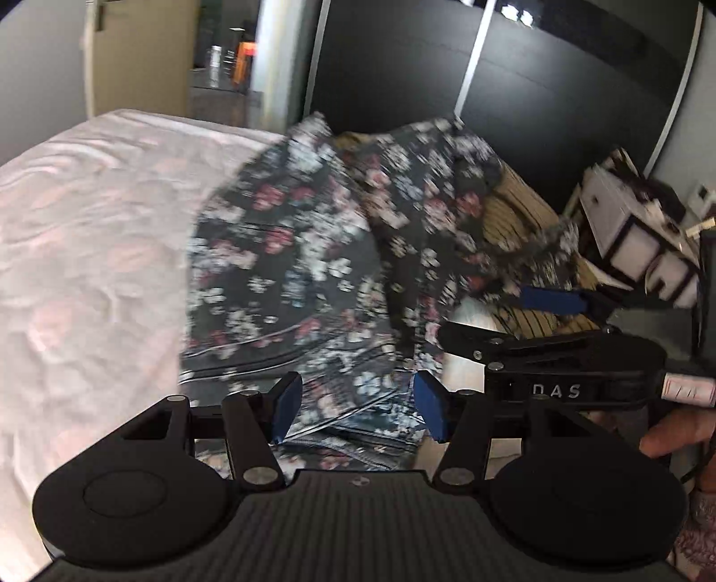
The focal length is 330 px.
Operator: the depth at the spot at column 278, row 216?
Robot: The depth is 0.34 m.
Operator: Find the depth of the spot at column 168, row 158.
Robot: Estimated at 0.58 m.
Operator: The spot at column 241, row 76 — depth?
Robot: Maybe 2.76 m.
Operator: Depth of the spot at column 565, row 100 from the viewer?
Robot: The spot at column 565, row 100 sits about 1.08 m away.
Operator: Please report how much more distance separates the camera from the spot at column 268, row 133 than from the spot at column 151, row 397.
Robot: That's about 0.47 m.
Operator: How far is the spot at column 148, row 55 from me, looking through this camera?
Robot: It's roughly 1.22 m from the lens.
